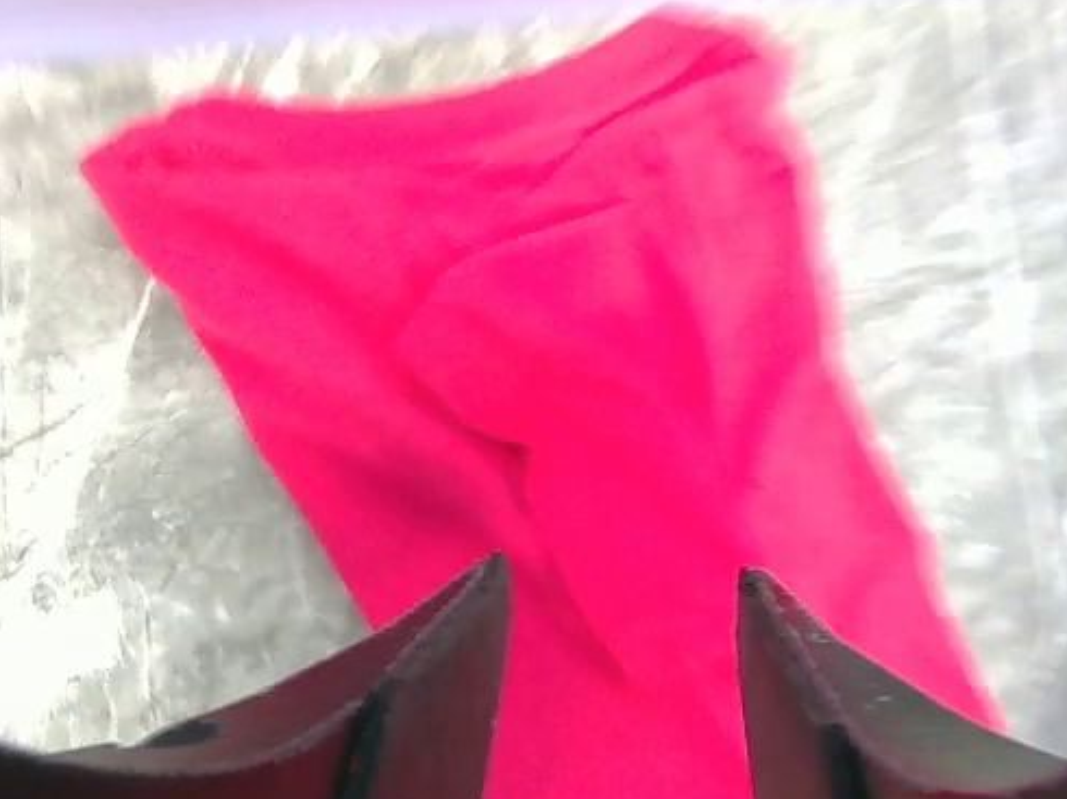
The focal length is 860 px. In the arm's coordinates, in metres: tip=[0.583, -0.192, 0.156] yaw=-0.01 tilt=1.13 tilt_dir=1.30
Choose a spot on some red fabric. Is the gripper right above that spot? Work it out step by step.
Red fabric: at (514, 314)
Going straight down, the gripper lands at: (429, 604)
Offset right in the image ≈ 0.015 m
Offset up in the image ≈ 0.090 m
Image right, in the arm's axes = (cos(yaw), sin(yaw)) = (cos(-0.01), sin(-0.01)) = (1.000, -0.010)
Image up, in the arm's axes = (-sin(yaw), cos(yaw)) = (0.010, 1.000)
Move = offset right × image right + offset up × image up = 0.015 × (1.000, -0.010) + 0.090 × (0.010, 1.000) = (0.016, 0.090) m
Target = tip + move = (0.583, -0.192) + (0.016, 0.090) = (0.599, -0.102) m
Length of the move = √(0.016² + 0.090²) = 0.091 m
Lined up (within 0.02 m)? 0.091 ≥ 0.02, so no
